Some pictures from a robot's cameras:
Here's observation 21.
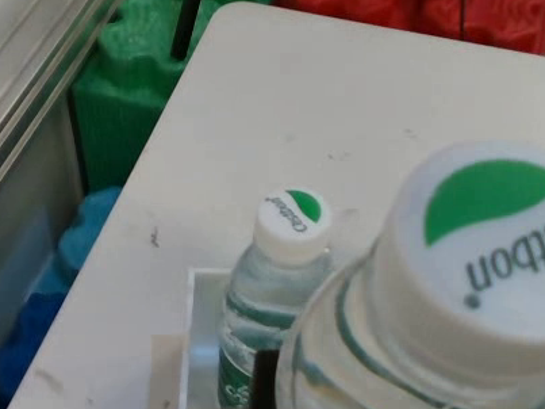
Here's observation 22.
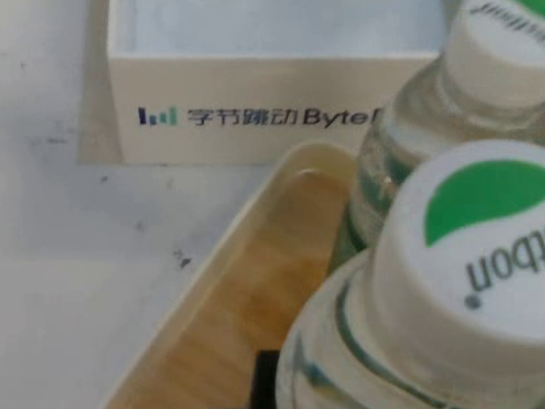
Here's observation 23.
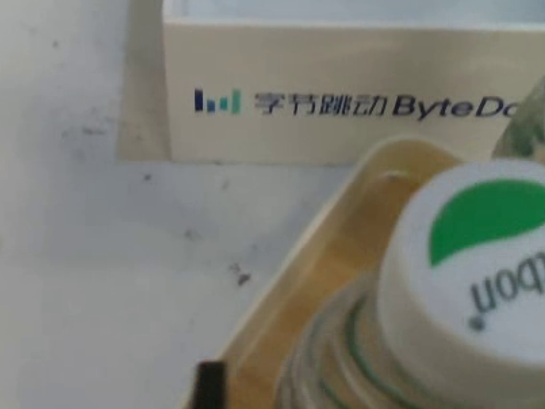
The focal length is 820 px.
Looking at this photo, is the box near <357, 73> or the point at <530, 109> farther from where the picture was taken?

The box near <357, 73>, by depth.

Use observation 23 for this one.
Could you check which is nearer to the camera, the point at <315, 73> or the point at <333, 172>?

Pretty sure it's the point at <315, 73>.

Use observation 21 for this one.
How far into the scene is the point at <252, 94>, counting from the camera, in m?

I'd say 0.698 meters.

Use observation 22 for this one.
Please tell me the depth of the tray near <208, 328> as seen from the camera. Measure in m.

The depth is 0.363 meters.

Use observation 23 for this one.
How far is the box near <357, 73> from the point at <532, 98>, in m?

0.106 meters or so.

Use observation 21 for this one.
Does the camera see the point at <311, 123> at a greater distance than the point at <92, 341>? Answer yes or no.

yes

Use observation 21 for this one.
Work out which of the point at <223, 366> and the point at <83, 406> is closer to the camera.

the point at <223, 366>

